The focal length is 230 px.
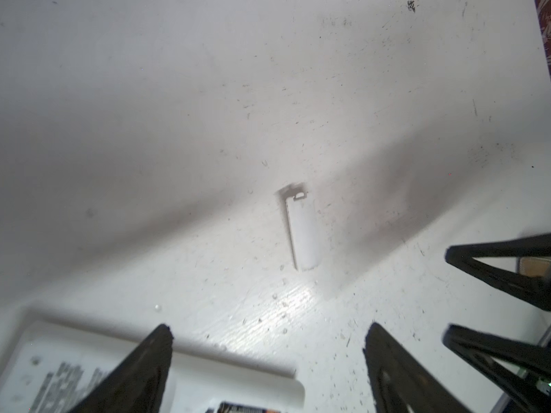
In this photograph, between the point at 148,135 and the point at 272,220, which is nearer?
the point at 148,135

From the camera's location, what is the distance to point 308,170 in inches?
7.84

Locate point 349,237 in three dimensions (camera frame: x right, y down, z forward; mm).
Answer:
(67, 26, 217)

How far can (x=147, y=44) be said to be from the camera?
150 millimetres

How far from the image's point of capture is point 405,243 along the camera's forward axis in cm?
24.7

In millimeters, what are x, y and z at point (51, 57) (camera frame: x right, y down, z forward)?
(-131, -82, 129)

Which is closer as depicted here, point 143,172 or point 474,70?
point 143,172

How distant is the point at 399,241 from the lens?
244mm

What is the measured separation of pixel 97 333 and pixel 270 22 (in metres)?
0.241

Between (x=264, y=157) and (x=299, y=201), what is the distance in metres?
0.045

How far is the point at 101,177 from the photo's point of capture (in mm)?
139

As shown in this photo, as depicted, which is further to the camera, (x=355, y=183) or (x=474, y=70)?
(x=474, y=70)

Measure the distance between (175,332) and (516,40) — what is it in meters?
0.549

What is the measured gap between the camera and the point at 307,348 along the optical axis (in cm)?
19.8

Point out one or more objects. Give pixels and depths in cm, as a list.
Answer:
- loose white compartment cover (305, 232): 19.5 cm

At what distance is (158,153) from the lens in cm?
15.2

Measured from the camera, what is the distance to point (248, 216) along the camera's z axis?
17.7 centimetres

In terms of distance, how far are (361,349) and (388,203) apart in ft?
0.434
